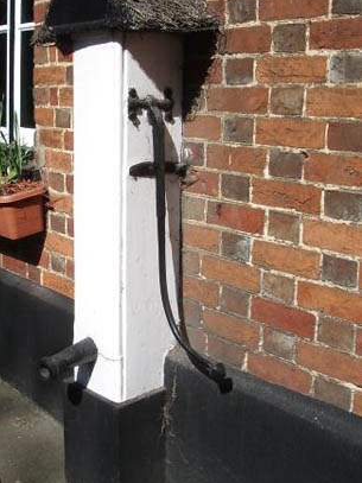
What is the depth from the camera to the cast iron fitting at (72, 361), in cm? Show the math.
Edges: (39, 372), (97, 347)
Actual span across the line of sight ≈ 19.6 cm
Apparent span = √((97 - 39)² + (372 - 347)²) = 63 px
Focal length ≈ 720 px
Depth = focal length × actual span / apparent span = 720 × 19.6 / 63 = 224.0 cm
